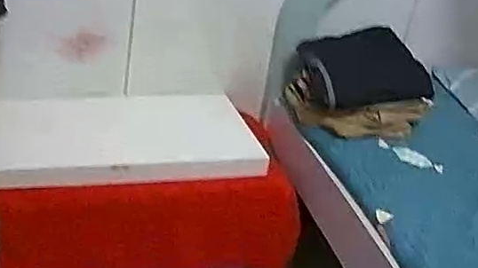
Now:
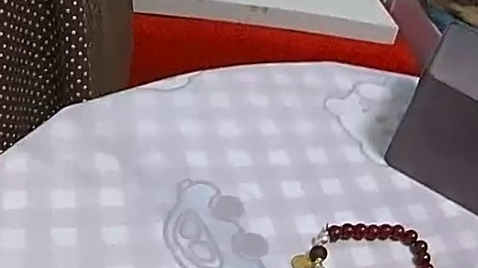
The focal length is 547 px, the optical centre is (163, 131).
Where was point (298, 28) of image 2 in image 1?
[162, 179]
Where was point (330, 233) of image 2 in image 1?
out of view
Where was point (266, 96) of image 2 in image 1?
out of view
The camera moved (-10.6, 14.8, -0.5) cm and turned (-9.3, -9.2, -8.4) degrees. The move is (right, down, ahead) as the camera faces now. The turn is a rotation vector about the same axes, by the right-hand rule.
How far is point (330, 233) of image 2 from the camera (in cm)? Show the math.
In image 1: out of view, so can't triangulate
Depth ≈ 26.6 cm
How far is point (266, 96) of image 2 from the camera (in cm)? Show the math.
In image 1: out of view, so can't triangulate
Depth ≈ 34.8 cm
